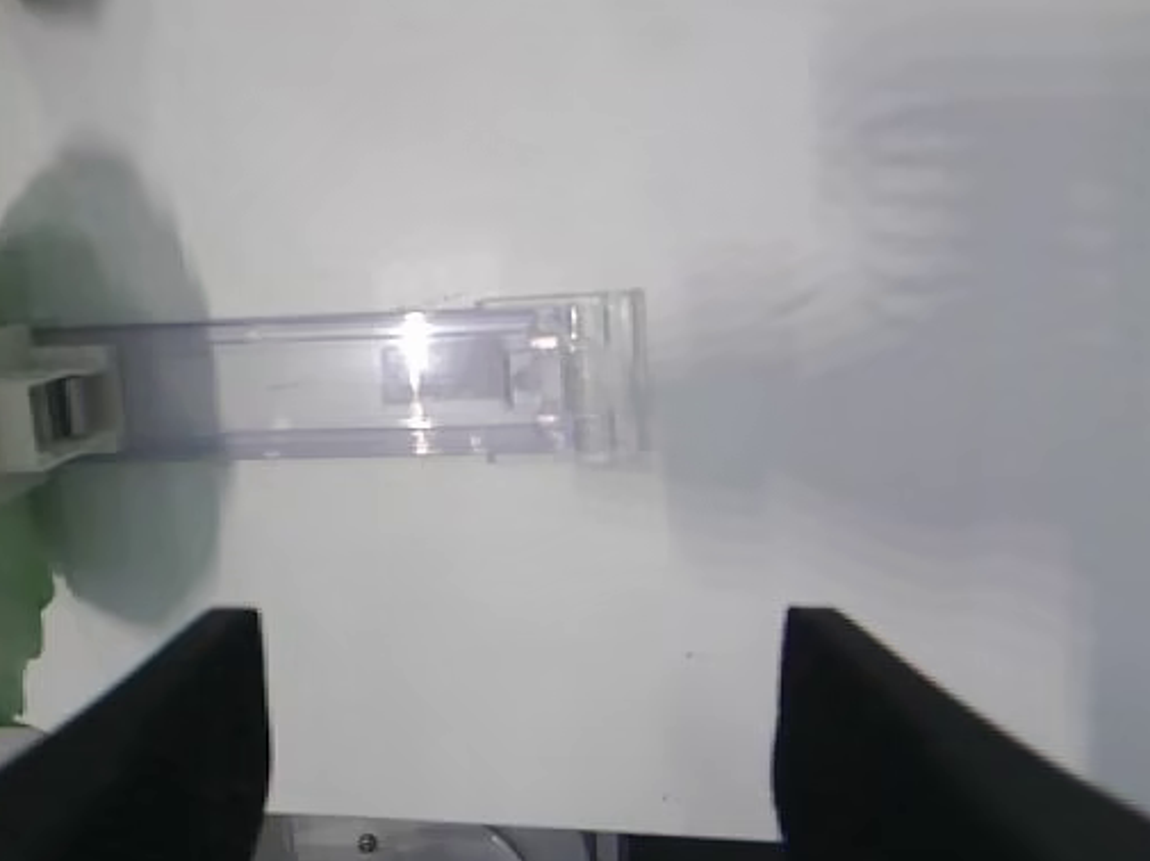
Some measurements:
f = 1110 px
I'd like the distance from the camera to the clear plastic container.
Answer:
0.257 m
